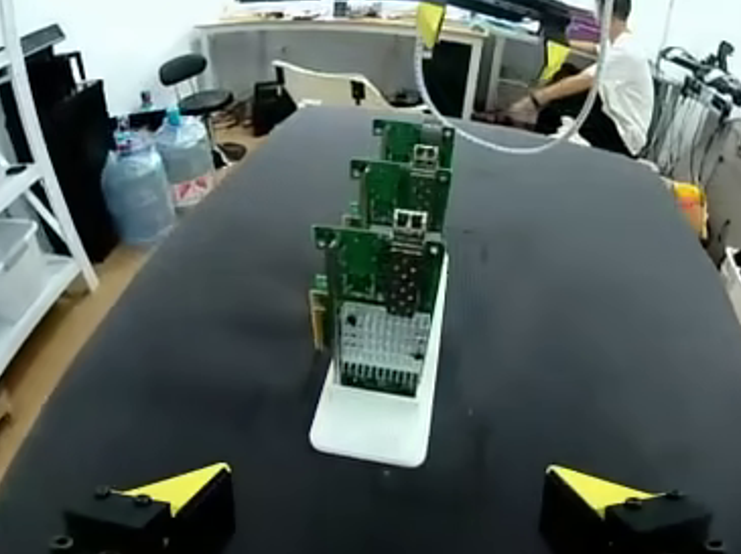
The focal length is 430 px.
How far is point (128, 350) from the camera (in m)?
0.320
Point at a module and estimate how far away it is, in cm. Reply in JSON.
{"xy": [372, 297], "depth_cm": 22.1}
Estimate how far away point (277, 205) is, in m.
0.483
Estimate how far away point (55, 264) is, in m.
1.272
